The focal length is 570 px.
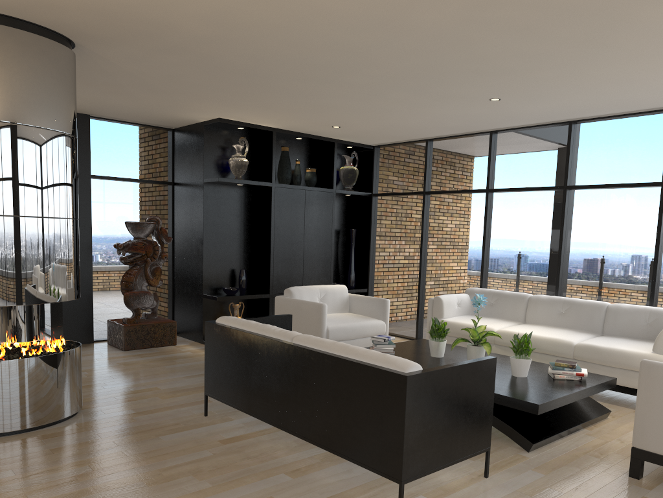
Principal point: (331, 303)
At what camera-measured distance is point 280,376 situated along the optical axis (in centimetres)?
367

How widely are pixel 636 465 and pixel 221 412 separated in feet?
9.68

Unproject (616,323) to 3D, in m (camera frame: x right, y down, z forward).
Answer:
(2.79, 0.19, 5.61)

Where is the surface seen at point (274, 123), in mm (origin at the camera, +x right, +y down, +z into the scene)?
(-684, -2174, 6899)

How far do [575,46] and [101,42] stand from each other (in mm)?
3284

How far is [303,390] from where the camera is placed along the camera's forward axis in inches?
138

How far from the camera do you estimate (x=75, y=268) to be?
13.9 ft

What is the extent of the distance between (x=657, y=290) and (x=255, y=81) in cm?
435

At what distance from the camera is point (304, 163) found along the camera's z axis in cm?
799

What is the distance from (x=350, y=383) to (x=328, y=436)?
0.39 metres

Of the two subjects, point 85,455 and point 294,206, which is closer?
point 85,455

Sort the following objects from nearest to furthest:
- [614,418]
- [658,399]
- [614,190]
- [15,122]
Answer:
[658,399]
[15,122]
[614,418]
[614,190]

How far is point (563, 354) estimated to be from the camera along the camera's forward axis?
17.8ft

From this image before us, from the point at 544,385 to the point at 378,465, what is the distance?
1906mm

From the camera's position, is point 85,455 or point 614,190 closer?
point 85,455

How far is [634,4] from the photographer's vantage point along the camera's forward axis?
3.11 m

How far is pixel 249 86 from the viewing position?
517 centimetres

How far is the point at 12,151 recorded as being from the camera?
3.70 m

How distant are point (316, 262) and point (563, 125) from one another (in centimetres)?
348

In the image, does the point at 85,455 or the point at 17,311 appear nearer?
the point at 85,455

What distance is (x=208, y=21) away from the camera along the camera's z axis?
358 centimetres

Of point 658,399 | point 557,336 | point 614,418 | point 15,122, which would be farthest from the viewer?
point 557,336

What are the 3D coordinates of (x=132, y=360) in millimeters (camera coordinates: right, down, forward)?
(-2163, 618, 6210)
